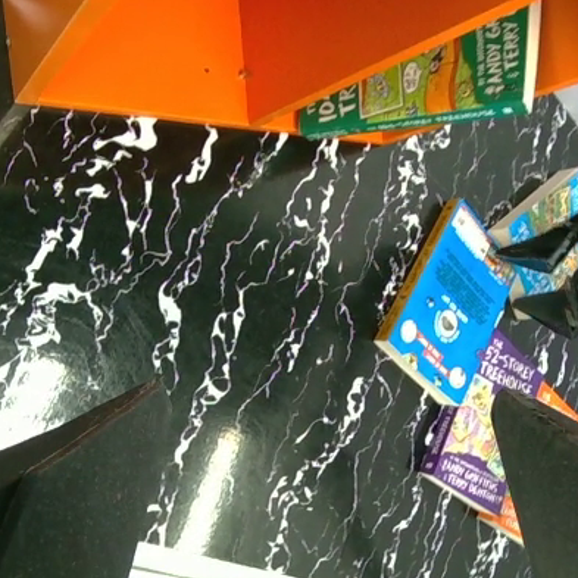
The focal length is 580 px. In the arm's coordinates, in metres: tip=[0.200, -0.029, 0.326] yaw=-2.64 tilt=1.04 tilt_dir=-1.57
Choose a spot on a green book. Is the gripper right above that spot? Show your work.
Green book: pixel (477, 77)
Going straight down, the gripper lands at: (41, 345)
Gap right in the picture ≈ 0.255 m
Gap up in the picture ≈ 0.203 m
Picture right, in the arm's axes = (cos(yaw), sin(yaw)) = (cos(-2.64), sin(-2.64)) = (-0.877, -0.481)
Picture up, in the arm's axes = (-sin(yaw), cos(yaw)) = (0.481, -0.877)
Move = gap right × picture right + gap up × picture up = 0.255 × (-0.877, -0.481) + 0.203 × (0.481, -0.877) = (-0.126, -0.301) m
Target = tip + move = (0.200, -0.029) + (-0.126, -0.301) = (0.074, -0.330) m
Distance to move = √((-0.126)² + (-0.301)²) = 0.326 m
Lined up (within 0.02 m)? 0.326 ≥ 0.02, so no
